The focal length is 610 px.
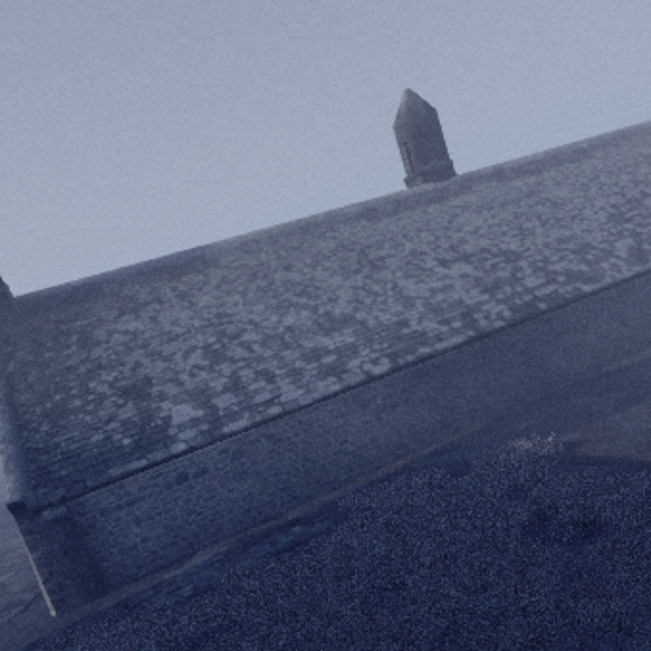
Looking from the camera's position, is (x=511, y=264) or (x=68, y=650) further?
(x=511, y=264)

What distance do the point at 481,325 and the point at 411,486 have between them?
299 inches

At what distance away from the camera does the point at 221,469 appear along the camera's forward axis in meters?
17.4

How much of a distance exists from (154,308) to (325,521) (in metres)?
10.0

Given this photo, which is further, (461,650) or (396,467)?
(396,467)

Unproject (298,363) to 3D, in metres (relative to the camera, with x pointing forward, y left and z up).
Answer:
(19.68, 0.88, -1.33)

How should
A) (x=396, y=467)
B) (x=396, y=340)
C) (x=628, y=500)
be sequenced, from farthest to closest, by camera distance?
(x=396, y=340) > (x=396, y=467) > (x=628, y=500)

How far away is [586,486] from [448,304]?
1070cm

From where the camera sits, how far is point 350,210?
88.5ft

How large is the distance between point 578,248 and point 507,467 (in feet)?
44.7

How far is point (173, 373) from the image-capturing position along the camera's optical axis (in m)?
19.2

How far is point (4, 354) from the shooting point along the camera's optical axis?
19.6m

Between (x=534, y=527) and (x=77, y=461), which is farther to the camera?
(x=77, y=461)

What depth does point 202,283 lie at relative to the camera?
22.8m

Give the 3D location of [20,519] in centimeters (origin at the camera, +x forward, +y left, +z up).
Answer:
(1493, 781, -497)

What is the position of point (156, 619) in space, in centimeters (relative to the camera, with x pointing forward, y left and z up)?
(1204, 358, -619)

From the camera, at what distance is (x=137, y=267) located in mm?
23423

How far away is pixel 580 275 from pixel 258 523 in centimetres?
1511

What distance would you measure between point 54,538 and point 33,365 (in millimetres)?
6239

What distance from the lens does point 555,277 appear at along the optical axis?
23.6 metres

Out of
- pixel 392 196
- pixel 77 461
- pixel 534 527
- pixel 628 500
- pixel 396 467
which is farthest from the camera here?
pixel 392 196

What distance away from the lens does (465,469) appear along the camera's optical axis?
54.1ft

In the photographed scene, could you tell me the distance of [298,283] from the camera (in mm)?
22934
